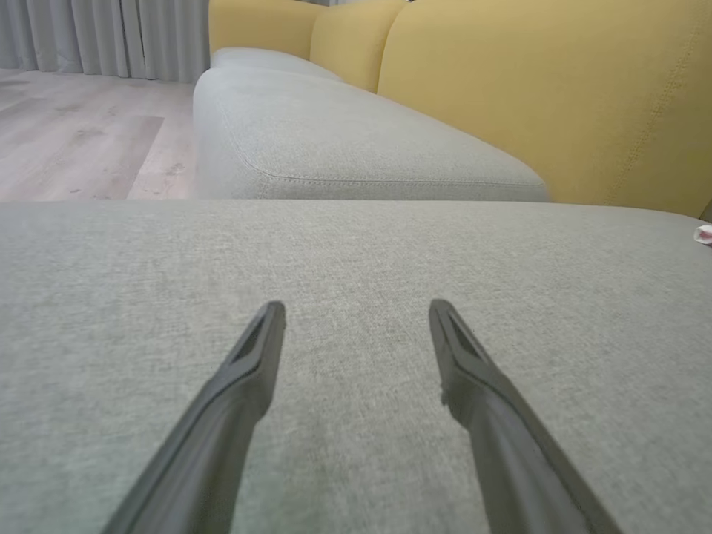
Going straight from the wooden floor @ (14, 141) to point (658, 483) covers 1.92 m.
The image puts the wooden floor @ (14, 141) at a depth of 1.33 m.
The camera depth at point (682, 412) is 0.13 m.
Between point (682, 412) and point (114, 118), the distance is 2.26 m.
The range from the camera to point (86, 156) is 1.29 m.
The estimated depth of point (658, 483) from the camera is 0.11 m.
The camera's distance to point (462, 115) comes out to 0.96 m.
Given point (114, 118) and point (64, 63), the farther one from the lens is point (64, 63).
